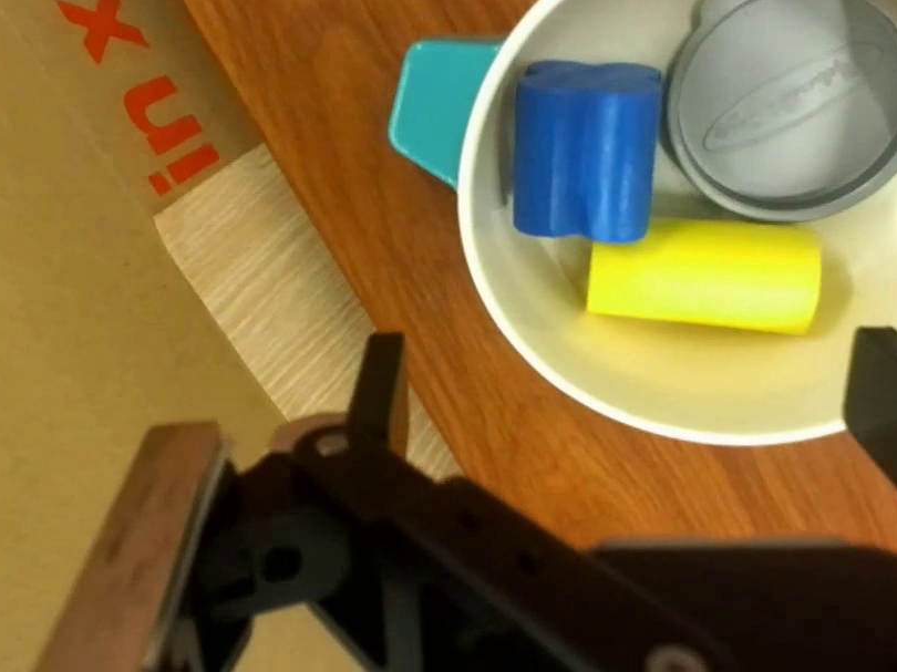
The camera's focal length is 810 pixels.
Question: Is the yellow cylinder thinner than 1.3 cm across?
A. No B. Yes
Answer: A.

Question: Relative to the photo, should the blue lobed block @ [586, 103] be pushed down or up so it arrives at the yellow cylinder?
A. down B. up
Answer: A.

